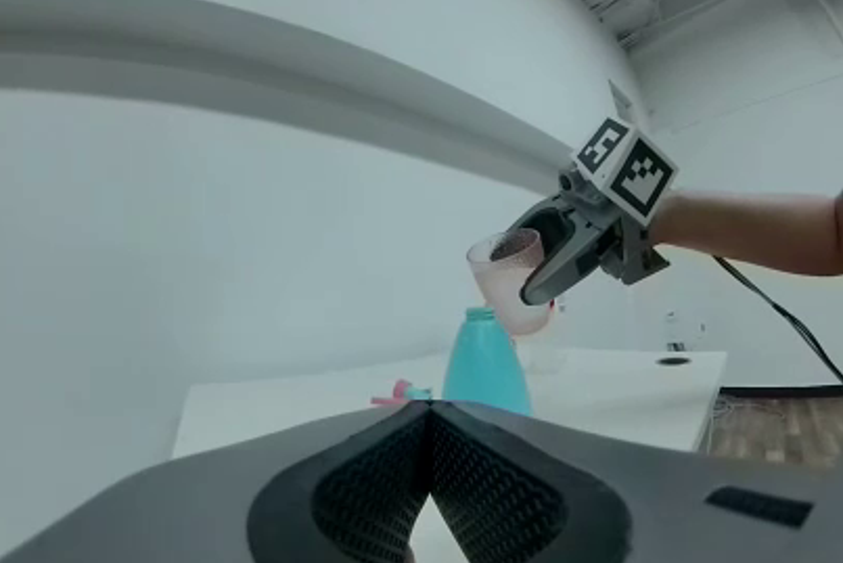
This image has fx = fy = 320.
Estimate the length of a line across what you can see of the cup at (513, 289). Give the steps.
Real span ≈ 11.2 cm
Endpoints: (500, 235), (525, 335)
Span in pixels = sqrt((525 - 500)^2 + (335 - 235)^2) = 103 px
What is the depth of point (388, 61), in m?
0.71
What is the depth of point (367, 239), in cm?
76.7
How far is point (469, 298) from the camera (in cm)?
93.7
